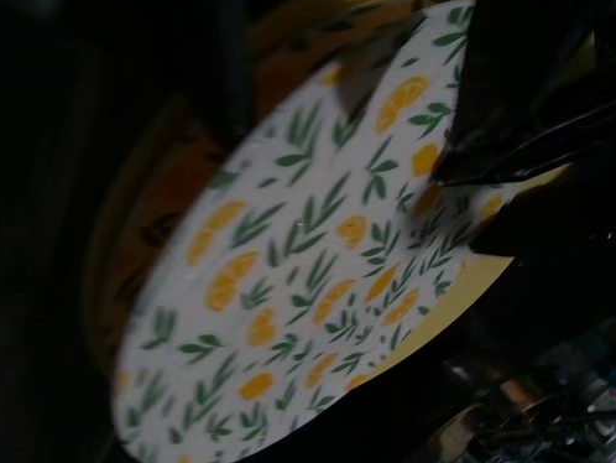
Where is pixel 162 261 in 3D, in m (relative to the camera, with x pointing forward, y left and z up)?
(0.107, 0.032, -0.007)

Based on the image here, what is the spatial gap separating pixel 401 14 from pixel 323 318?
0.107 meters

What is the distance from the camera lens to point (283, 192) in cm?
12.2

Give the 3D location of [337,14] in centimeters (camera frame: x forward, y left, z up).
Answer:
(11.8, -0.7, 5.3)

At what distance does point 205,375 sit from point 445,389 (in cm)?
24.4

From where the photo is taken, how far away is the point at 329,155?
124 millimetres

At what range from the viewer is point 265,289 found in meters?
0.144

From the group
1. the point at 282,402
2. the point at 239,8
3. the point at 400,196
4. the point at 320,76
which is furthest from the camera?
the point at 282,402

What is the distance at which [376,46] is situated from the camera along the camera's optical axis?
0.112 metres

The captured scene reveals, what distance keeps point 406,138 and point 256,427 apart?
0.410ft

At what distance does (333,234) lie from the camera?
0.494 feet

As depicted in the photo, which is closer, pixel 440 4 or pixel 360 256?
pixel 440 4

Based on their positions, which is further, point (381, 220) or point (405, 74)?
point (381, 220)

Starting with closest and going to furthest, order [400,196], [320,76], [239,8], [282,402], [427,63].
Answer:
[239,8], [320,76], [427,63], [400,196], [282,402]

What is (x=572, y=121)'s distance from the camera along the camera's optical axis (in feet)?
0.515

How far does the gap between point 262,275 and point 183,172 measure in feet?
0.131

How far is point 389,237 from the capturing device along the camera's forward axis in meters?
0.175

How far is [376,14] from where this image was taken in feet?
0.392

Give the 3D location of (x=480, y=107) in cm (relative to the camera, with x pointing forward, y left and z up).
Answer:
(9.1, -3.2, 2.3)

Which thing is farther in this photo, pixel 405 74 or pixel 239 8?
pixel 405 74

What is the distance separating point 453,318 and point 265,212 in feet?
0.605

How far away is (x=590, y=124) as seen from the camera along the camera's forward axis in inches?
6.17

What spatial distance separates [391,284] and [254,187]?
4.07 inches
